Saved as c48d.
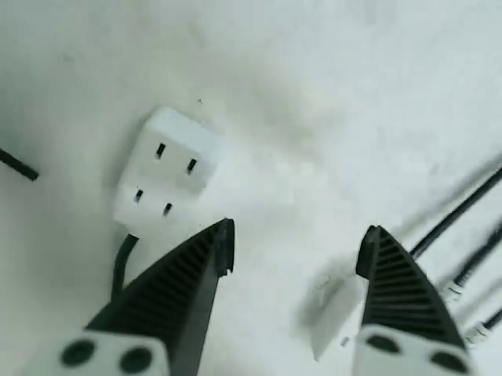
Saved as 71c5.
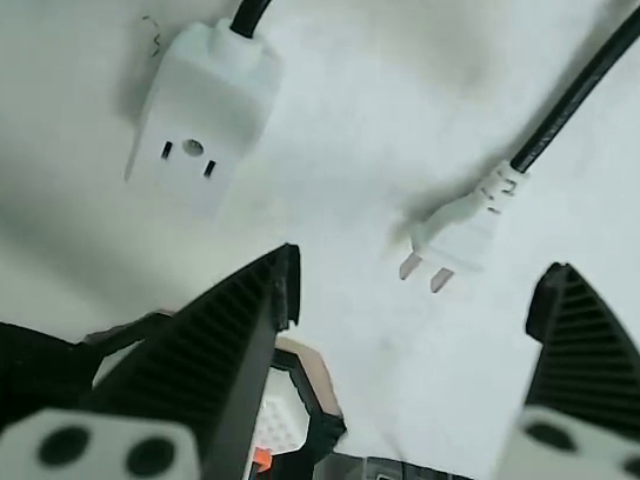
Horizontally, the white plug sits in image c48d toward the left.
